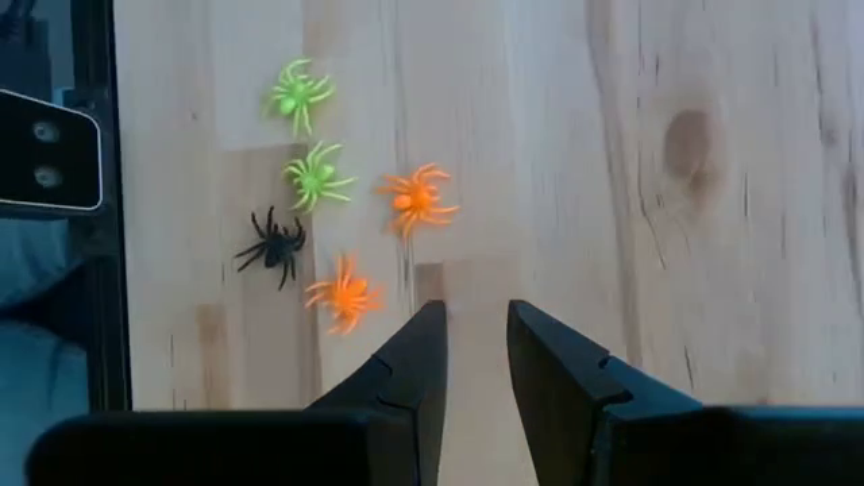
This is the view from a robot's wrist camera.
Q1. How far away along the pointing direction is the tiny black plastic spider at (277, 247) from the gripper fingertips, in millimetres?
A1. 82 millimetres

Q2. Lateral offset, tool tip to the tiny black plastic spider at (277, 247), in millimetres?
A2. left by 81 millimetres

